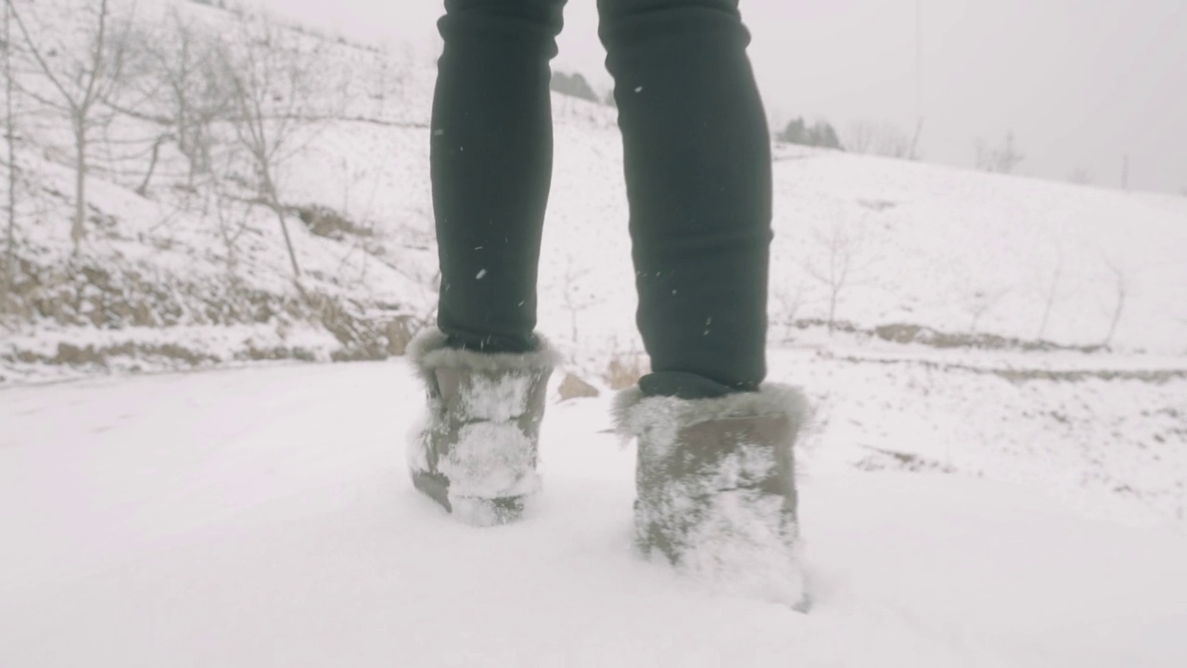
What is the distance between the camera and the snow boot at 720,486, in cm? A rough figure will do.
63 cm, roughly.
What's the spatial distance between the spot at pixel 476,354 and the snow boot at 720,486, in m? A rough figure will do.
They're about 0.27 m apart.
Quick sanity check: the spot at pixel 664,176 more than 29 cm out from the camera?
Yep.
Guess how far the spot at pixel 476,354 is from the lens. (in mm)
The depth is 701 mm.
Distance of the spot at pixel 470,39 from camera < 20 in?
Nope.
